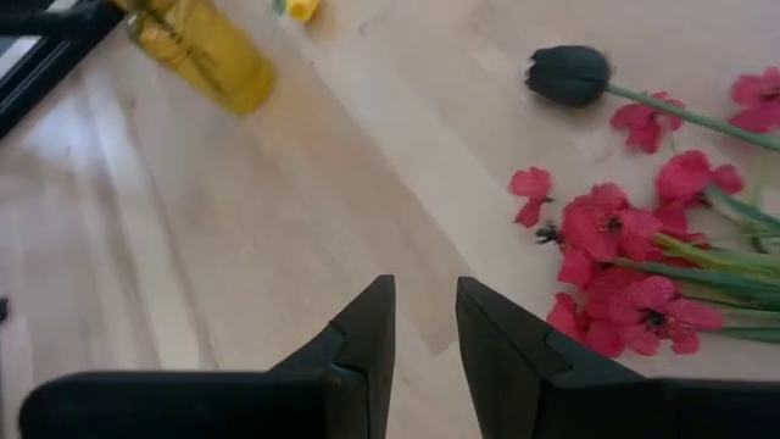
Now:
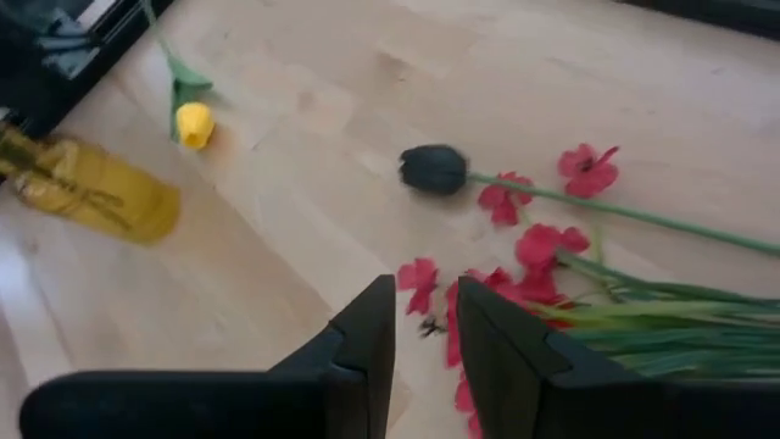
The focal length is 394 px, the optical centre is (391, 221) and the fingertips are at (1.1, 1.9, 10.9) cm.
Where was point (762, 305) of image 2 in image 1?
out of view
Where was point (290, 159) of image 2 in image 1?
[400, 44]
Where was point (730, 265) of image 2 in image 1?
out of view
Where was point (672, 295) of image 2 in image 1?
out of view
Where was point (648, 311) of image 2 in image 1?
out of view
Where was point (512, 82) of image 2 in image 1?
out of view
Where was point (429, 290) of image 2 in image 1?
[542, 204]
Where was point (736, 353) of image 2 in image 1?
out of view
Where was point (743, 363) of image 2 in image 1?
out of view
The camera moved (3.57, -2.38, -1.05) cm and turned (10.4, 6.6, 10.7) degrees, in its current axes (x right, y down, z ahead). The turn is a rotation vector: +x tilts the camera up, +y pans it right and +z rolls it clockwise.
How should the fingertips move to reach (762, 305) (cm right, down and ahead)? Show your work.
In image 1: out of view, so can't triangulate
Estimated depth ≈ 18.5 cm
Right of the camera ≈ 17.6 cm
Down from the camera ≈ 4.0 cm
Offset = (right, down, depth) - fingertips = (17.6, 4.0, 18.5) - (1.1, 1.9, 10.9) = (16.5, 2.1, 7.6) cm
Between the fingers? no
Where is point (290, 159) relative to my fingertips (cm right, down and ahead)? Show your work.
In image 1: (400, 44)
Lens distortion: small
With the camera's turn undone = (400, 44) rotated by (-10.4, -6.6, -10.7) degrees = (331, 128)
Disparity in x = 331 - 290 = 41 px
Pixels from centre = 331 - 391 = -60 px
Depth = (focal length * move right - pixels from centre * move ahead) / disparity = (394 * 3.57 - (-60) * (-1.05)) / 41 = (1406.58 - 63) / 41 = 1343.58 / 41 = 32.8 cm
Right of the camera = (x - centre x) * depth / focal length = (290 - 391) * 32.8 / 394 = -8.4 cm
Down from the camera = (y - centre y) * depth / focal length = (159 - 221) * 32.8 / 394 = -5.2 cm
Offset = (right, down, depth) - fingertips = (-8.4, -5.2, 32.8) - (1.1, 1.9, 10.9) = (-9.5, -7.1, 21.9) cm
Between the fingers? no
